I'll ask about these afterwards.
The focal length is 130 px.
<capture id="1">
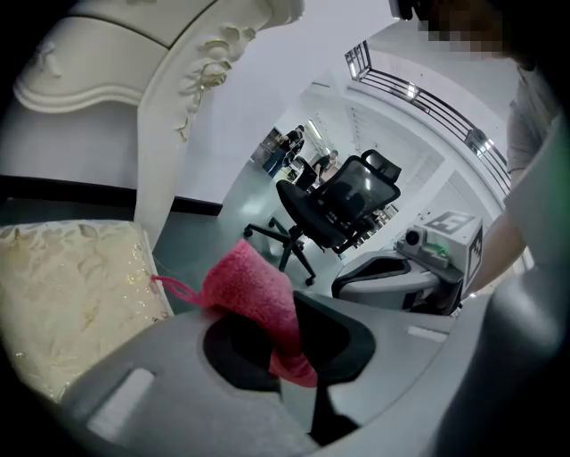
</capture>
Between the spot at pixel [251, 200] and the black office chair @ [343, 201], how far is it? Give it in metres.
approximately 0.96 metres
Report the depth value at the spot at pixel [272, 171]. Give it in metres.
approximately 3.39 metres
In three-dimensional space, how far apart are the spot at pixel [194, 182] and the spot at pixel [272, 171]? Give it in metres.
approximately 3.03 metres
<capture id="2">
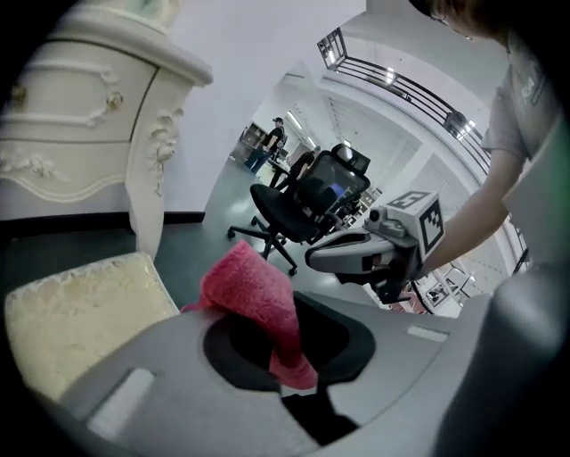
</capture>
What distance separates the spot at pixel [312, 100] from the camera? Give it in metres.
approximately 2.92 metres
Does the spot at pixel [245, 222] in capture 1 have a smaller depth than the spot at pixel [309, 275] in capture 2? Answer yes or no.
yes
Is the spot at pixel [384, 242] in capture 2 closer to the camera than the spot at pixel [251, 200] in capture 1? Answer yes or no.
yes
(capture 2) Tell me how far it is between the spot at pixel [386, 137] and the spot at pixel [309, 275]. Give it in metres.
approximately 3.21 metres
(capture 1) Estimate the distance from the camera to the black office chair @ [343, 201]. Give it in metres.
approximately 1.01 metres
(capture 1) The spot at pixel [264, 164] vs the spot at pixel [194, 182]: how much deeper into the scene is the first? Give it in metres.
approximately 2.90 metres
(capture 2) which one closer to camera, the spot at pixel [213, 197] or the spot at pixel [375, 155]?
the spot at pixel [213, 197]
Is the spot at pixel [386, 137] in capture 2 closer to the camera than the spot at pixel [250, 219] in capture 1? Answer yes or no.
no
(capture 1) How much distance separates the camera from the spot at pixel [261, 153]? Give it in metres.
approximately 3.64 metres
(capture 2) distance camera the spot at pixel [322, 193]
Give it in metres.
approximately 1.10 metres
